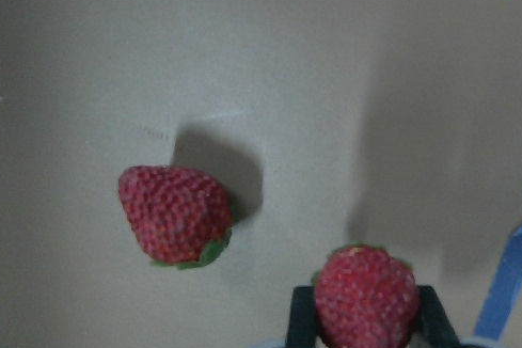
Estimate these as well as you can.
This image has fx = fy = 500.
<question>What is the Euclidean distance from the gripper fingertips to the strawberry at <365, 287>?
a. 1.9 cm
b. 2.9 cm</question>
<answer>b.</answer>
